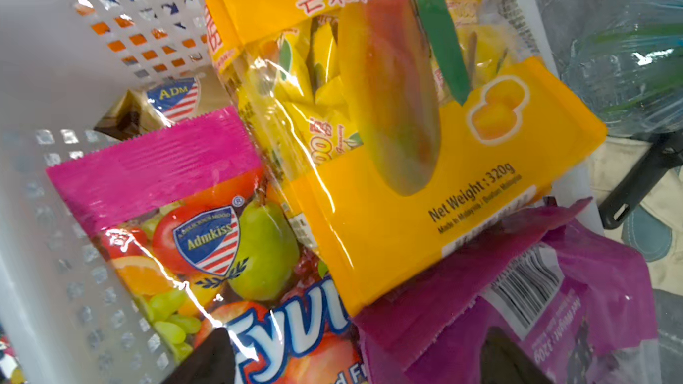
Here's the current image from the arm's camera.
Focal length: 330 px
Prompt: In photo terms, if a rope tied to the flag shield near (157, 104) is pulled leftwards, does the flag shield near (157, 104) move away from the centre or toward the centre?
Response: away from the centre

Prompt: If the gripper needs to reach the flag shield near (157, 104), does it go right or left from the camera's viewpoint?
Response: left

